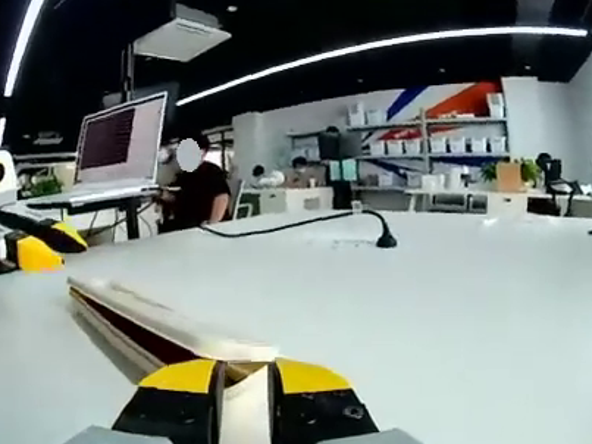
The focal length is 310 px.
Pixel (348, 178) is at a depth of 13 ft.
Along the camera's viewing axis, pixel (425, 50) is 13 ft out.
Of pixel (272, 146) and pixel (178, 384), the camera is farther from pixel (272, 146).
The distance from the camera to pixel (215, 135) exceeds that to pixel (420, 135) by 4 ft.
